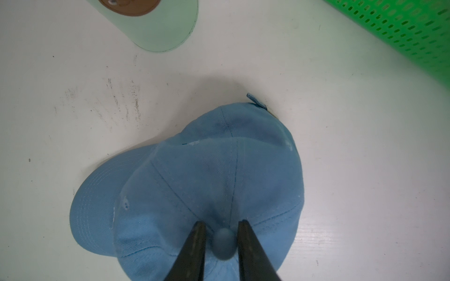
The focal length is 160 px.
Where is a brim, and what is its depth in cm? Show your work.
Pixel: (91, 218)
Edge pixels: (86, 249), (122, 153)
Apparent size = √((122 − 86)² + (249 − 153)²) = 103 px
Actual size ≈ 14.5 cm
Depth = focal length × actual size / apparent size = 160 × 14.5 / 103 = 22.5 cm
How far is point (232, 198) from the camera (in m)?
0.098
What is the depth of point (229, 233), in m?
0.090
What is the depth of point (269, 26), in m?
0.197
